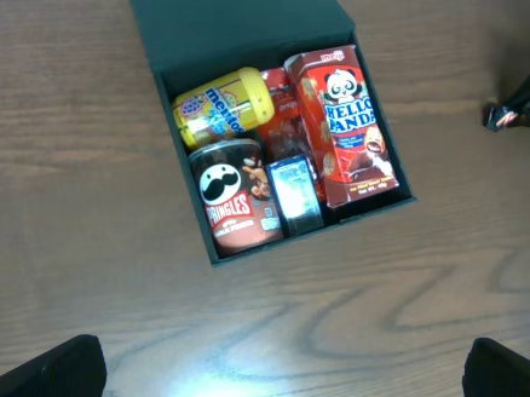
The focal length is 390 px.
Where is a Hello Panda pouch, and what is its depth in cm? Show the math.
Position in the image: (324, 70)
Edge pixels: (318, 51), (364, 196)
Span in pixels = √((364 − 318)² + (196 − 51)²) = 152 px
Real span ≈ 13.9 cm
Distance = focal length × real span ÷ span in pixels = 390 × 13.9 ÷ 152 = 35.7 cm
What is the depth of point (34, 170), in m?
0.39
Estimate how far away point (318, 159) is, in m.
0.38
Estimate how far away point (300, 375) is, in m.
0.41
